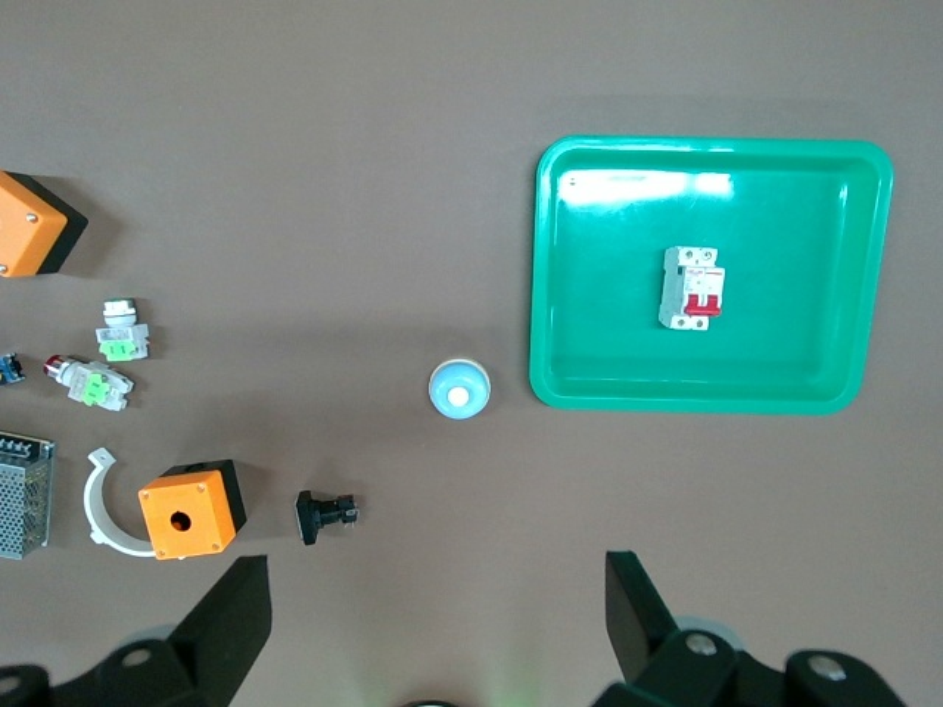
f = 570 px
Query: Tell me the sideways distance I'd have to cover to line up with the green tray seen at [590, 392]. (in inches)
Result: right: 5.2 inches
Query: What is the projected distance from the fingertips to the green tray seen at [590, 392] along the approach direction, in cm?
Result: 41.4 centimeters
